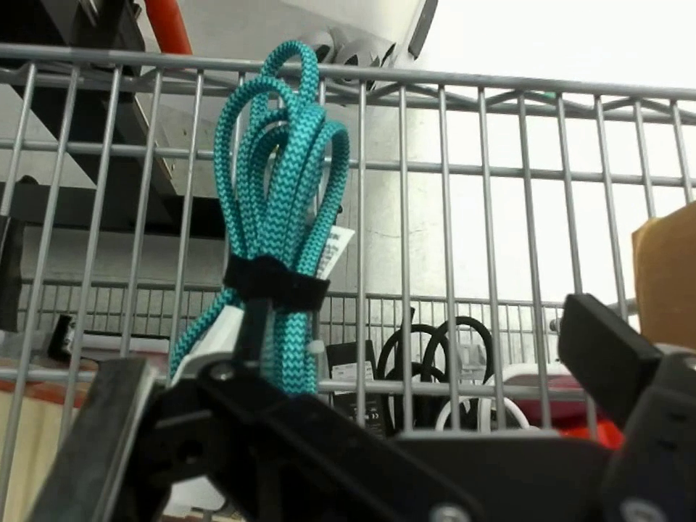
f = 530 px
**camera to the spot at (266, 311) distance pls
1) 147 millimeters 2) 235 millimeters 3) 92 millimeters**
1) 147 millimeters

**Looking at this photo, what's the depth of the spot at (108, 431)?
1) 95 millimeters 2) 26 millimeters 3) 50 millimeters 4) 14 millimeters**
1) 95 millimeters

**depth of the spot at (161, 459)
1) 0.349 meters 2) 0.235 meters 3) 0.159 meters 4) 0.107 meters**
4) 0.107 meters

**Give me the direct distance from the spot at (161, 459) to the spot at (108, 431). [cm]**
1.6 centimeters.

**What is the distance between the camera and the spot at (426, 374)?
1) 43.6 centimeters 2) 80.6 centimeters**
2) 80.6 centimeters

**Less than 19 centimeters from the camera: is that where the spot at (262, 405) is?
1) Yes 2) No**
1) Yes

